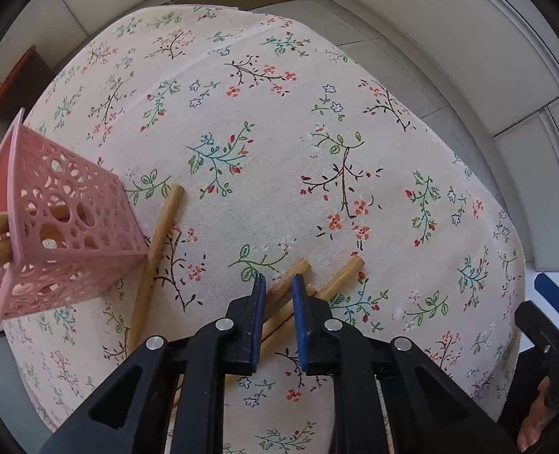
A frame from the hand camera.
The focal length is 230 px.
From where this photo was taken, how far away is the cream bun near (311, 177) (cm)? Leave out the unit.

no cream bun in this image

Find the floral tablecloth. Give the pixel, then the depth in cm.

(280, 134), 15.1 centimeters

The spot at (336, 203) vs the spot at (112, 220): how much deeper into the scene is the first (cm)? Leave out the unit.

4.0

